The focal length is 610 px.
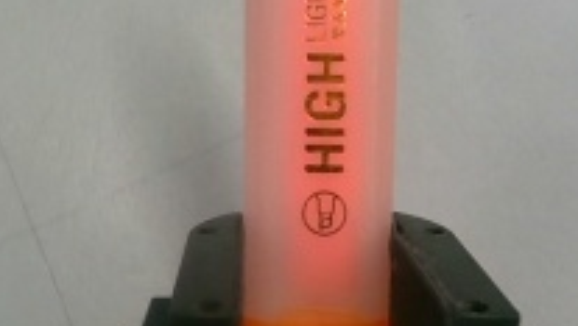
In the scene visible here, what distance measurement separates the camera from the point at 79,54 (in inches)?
7.80

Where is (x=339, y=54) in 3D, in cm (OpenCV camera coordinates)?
(0.6, -1.4, 8.1)

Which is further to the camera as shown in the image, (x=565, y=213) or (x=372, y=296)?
(x=565, y=213)

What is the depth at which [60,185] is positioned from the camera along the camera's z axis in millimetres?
179

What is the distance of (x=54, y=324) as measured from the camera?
161mm

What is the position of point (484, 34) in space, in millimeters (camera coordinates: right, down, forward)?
(63, -41, 204)

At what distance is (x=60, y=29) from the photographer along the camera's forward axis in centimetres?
20.2

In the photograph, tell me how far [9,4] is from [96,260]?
0.10 metres

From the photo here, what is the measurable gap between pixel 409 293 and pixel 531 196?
11.6cm

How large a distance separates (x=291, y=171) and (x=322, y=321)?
0.067 feet

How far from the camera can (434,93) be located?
7.64 inches

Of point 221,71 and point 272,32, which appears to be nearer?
point 272,32

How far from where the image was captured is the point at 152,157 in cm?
18.3

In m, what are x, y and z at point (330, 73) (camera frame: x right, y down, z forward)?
(0.005, -0.011, 0.081)

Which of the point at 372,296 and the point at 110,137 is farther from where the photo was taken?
the point at 110,137

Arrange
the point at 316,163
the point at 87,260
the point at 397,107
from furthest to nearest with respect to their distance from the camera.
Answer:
the point at 397,107 > the point at 87,260 > the point at 316,163

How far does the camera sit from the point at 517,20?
0.21 m

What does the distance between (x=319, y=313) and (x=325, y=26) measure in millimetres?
38

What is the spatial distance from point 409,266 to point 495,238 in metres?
0.10

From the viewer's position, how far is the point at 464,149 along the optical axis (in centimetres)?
18.6

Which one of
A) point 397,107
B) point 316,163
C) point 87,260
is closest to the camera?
point 316,163

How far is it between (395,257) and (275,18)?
0.119ft

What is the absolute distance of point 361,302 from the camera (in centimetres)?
8.1
